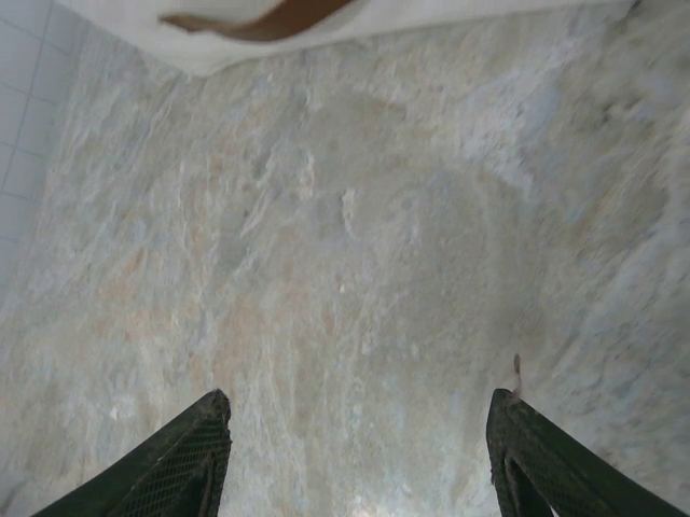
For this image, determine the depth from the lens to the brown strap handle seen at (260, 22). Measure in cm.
19.4 cm

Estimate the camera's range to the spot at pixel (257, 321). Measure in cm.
22.6 cm

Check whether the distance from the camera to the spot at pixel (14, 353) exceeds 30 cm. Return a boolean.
true

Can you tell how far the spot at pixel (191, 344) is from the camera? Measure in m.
0.262 m

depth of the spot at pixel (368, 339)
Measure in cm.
17.8 cm

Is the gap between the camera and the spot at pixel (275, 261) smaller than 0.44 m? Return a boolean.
true

